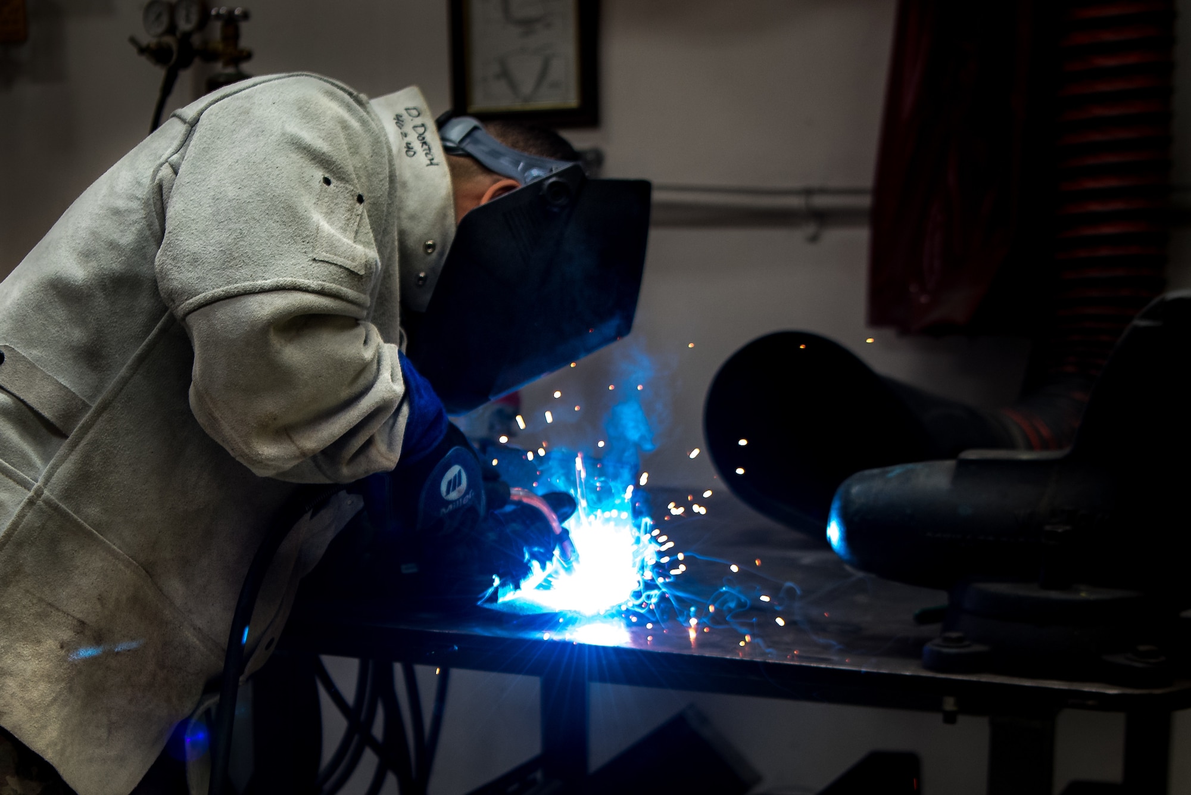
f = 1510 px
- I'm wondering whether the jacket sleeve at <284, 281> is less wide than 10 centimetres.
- no
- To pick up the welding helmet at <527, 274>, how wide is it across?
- 22 centimetres
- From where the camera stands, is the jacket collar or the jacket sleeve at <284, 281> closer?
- the jacket sleeve
